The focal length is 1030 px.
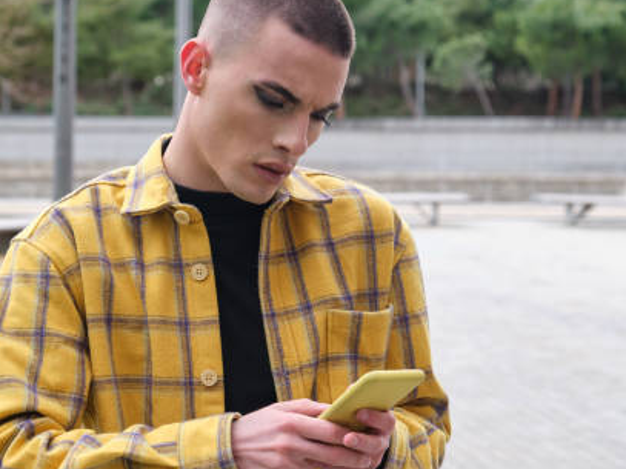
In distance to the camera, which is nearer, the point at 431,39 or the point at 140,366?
the point at 140,366

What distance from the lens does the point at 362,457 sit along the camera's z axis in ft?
4.96

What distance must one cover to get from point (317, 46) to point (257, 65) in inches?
4.0

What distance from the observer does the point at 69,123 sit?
832 cm

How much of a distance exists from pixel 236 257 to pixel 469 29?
68623mm

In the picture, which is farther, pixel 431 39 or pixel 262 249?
pixel 431 39

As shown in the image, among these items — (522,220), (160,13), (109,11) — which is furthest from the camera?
(160,13)

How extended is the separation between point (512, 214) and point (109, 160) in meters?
22.3

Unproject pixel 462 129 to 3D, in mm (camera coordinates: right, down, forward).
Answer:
(6394, -4482, 44118)

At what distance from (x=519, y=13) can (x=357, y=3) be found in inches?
462

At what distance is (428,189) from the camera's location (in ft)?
114

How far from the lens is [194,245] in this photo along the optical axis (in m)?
1.74

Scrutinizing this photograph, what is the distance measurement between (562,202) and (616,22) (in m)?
38.2

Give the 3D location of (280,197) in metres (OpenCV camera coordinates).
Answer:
(-0.06, -0.06, 1.81)

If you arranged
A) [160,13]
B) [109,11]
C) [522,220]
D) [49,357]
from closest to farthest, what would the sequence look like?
[49,357] < [522,220] < [109,11] < [160,13]

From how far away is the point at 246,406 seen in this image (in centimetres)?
175

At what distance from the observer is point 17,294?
163cm

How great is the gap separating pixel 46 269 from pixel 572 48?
6011cm

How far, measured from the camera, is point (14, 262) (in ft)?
5.47

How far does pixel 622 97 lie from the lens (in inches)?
2713

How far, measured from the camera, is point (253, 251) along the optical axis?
5.98ft

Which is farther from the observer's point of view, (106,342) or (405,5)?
(405,5)

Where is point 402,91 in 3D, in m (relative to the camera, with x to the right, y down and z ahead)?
(5.97, -9.57, 68.92)
